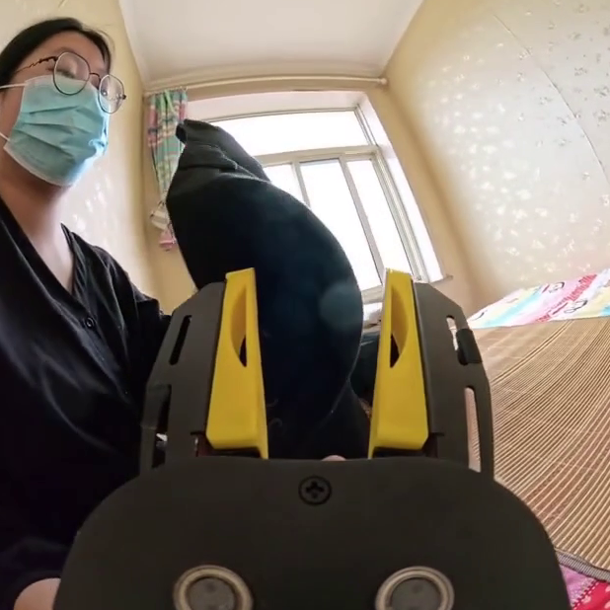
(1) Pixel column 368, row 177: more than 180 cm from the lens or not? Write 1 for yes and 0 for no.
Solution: 1
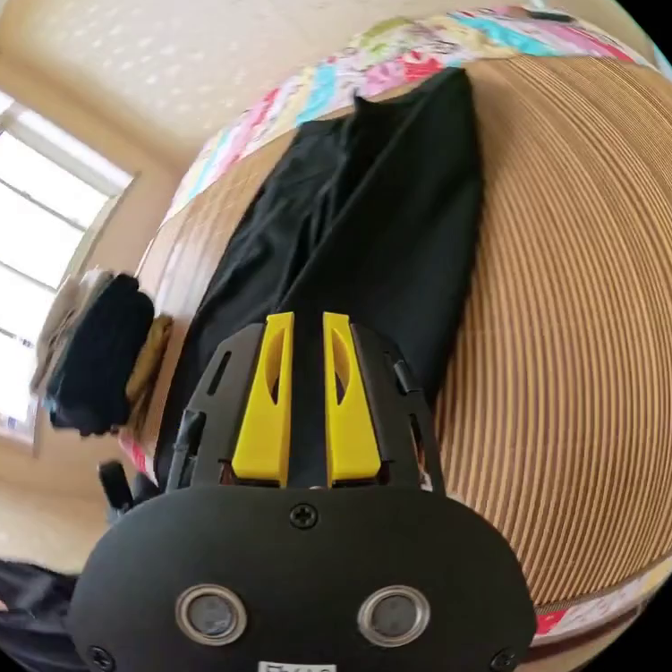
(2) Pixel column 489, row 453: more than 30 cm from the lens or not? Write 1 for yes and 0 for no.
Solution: 0
